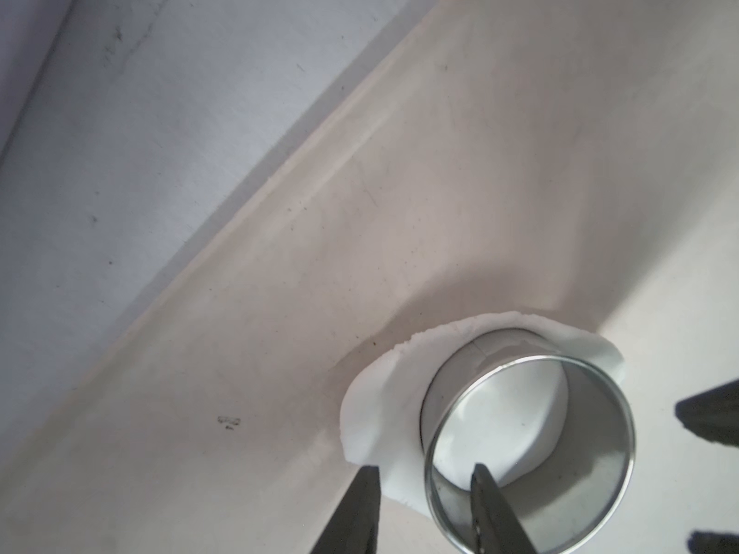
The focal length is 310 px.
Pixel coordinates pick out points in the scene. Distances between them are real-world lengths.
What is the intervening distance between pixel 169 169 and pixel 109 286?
44mm

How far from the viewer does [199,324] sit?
0.120m

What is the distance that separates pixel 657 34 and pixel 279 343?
17.6 centimetres

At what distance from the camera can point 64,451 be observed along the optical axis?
12.6 centimetres

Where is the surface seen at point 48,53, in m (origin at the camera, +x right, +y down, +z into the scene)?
(-0.095, -0.062, 0.104)

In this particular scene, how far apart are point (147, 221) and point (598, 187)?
0.544 feet

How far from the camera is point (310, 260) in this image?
117 millimetres

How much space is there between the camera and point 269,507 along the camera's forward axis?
134 millimetres

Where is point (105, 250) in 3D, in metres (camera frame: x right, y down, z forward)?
(-0.090, -0.008, 0.116)

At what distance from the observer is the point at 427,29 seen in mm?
106

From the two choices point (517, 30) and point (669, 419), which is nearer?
point (517, 30)

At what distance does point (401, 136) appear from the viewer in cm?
11.1

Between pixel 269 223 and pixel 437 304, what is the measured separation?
0.225 feet

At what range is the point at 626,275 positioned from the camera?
119mm

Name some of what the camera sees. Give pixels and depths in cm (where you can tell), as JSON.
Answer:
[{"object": "metal ring cutter", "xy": [609, 432]}, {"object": "dough", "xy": [370, 408], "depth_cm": 11.4}]

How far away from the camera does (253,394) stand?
0.413 feet
